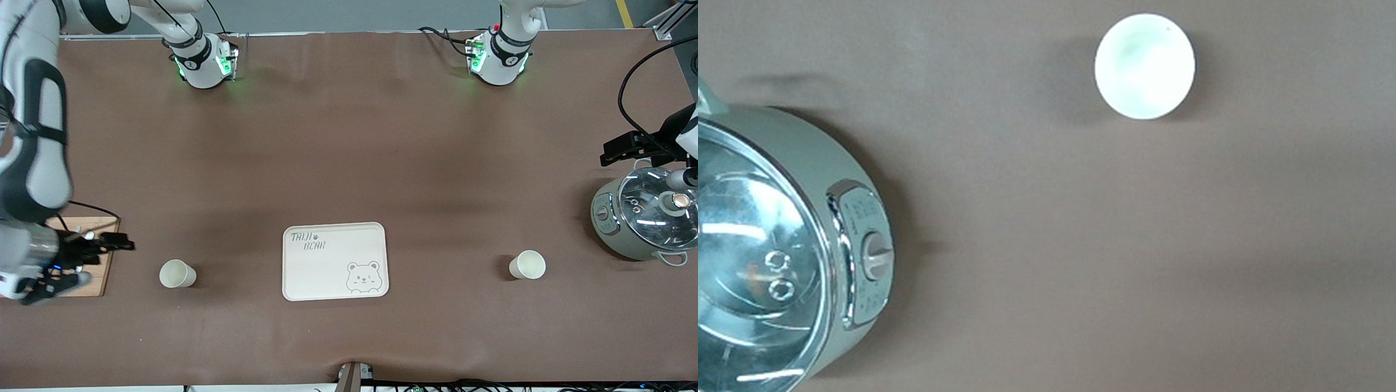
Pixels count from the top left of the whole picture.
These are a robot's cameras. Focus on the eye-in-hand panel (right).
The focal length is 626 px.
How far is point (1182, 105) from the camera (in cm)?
56.6
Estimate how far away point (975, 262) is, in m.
0.603
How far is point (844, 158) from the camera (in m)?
0.539
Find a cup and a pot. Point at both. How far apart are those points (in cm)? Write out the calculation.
Cup: pixel (1145, 65), depth ~ 49.5 cm
Pot: pixel (729, 280), depth ~ 52.3 cm
Gap in the image plane ~ 39.1 cm
Depth gap = 52.3 - 49.5 = 2.8 cm
Distance = sqrt(gap in the image plane**2 + depth gap**2) = sqrt(39.1**2 + 2.8**2) = 39.2 cm
